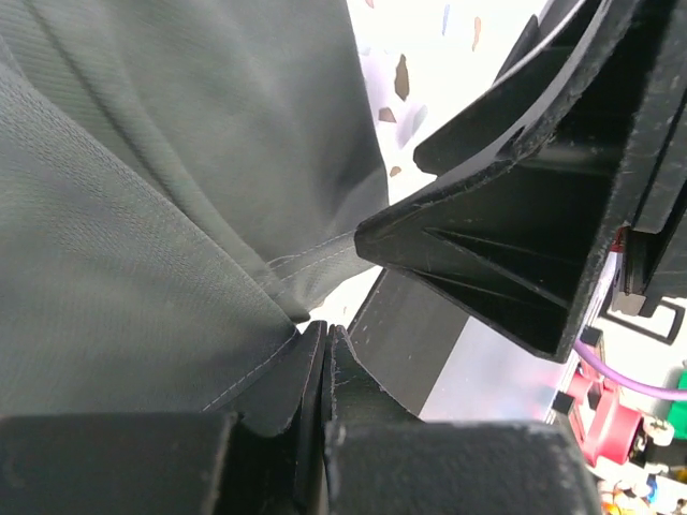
Of the point at (396, 224) and the point at (260, 397), which sits deeper in the scene?

point at (396, 224)

Measure how far the point at (364, 252) and the point at (396, 224) are from each other. (Unit: inches) Just the number.

0.9

Estimate the distance between the camera and the point at (264, 319). (Unit: inches) Just the number.

6.1

how far is the point at (160, 384) from the point at (472, 262) in real life
(Unit: inches) Just the number.

4.3

From where this photo was taken, how far away is the point at (364, 252) in inches? Just the number.

6.2

What is the direct line distance between the point at (264, 319) and the point at (115, 279) in inches? Just the number.

2.1

Need depth of the point at (472, 262) from the camera. (Unit: inches) Just the number.

5.3

